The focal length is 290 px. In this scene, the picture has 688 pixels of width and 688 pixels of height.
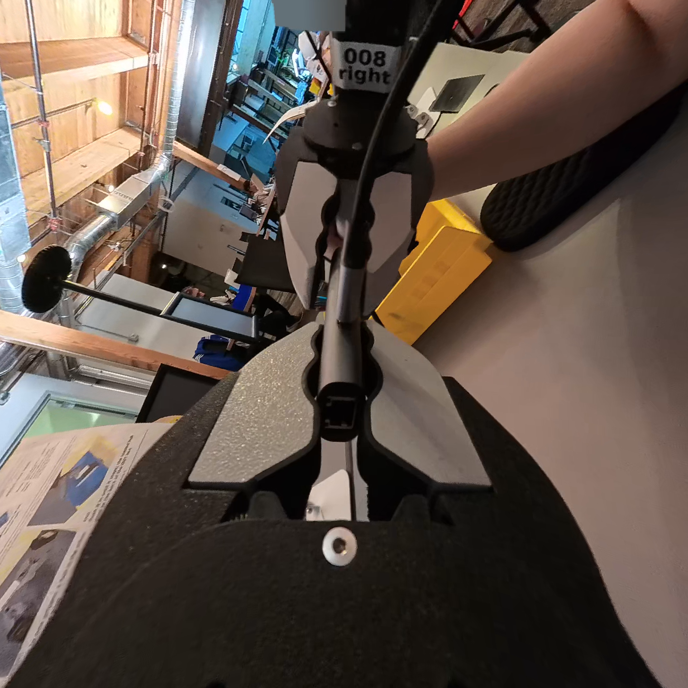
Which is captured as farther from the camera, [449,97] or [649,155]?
[449,97]

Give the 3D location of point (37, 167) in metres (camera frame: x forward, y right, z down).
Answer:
(3.446, -3.656, -2.103)

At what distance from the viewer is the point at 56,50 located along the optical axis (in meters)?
3.038

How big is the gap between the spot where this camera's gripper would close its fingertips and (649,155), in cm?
35.0

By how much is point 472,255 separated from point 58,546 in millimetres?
634

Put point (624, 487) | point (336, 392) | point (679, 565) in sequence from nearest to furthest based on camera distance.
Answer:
point (336, 392), point (679, 565), point (624, 487)

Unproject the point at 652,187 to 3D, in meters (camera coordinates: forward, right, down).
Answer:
(0.257, 0.274, -0.139)

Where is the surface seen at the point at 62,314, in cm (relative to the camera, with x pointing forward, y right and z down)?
(320.3, -312.3, -32.4)

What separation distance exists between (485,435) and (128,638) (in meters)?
0.076

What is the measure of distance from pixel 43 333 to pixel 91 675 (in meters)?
3.499

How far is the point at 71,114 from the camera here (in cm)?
373.9

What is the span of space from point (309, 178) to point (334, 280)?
0.078m

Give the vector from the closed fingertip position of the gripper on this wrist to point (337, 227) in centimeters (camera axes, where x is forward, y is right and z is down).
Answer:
(7.2, -0.4, -7.8)

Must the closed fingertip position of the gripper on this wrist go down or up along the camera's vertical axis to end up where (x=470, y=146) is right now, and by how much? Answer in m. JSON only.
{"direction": "up", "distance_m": 0.163}

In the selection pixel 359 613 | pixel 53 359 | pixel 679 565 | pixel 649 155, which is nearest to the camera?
pixel 359 613

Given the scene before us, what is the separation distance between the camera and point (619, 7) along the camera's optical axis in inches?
8.38

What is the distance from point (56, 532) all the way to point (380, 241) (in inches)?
20.89

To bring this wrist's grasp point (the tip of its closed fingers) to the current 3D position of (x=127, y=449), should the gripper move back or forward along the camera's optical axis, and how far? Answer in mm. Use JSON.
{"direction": "forward", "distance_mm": 293}

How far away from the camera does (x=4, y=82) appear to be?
7.887 feet

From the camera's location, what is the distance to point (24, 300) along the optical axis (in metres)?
1.524

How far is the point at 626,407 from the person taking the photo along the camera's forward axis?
223 mm

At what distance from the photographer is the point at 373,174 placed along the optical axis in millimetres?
84

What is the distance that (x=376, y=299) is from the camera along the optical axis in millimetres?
154

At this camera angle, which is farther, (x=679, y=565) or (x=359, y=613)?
(x=679, y=565)

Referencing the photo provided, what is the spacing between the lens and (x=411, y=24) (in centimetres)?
14.9

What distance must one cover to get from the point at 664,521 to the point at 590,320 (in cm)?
15.8

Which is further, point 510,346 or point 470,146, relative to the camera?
point 510,346
